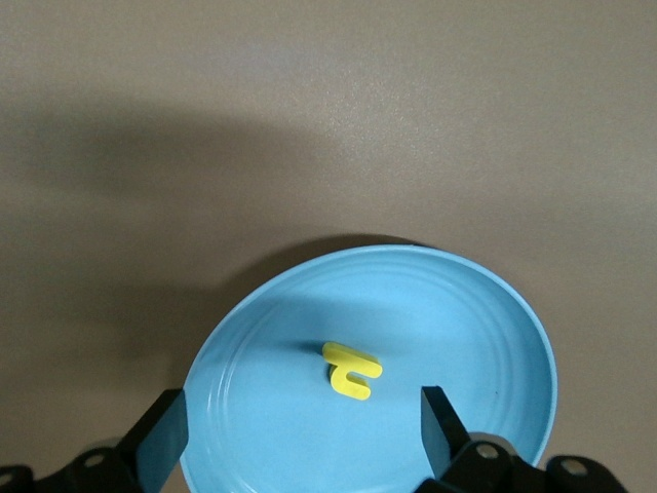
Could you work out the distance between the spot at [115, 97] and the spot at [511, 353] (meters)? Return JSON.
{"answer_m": 0.232}
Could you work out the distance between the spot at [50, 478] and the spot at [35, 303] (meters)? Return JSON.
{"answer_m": 0.111}
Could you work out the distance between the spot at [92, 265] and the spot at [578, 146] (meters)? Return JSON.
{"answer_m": 0.245}
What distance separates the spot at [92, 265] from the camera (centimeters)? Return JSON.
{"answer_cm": 18.5}
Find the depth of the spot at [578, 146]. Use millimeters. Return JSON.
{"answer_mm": 200}
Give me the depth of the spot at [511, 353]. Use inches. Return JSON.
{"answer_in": 8.5}
